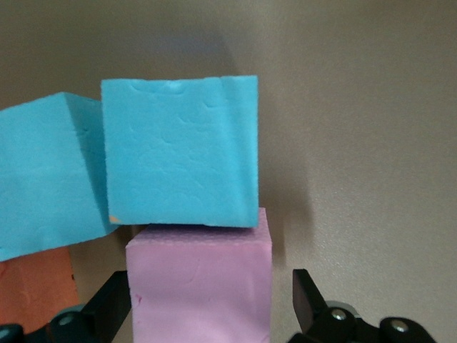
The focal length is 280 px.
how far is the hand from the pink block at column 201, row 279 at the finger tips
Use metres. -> 0.054m.
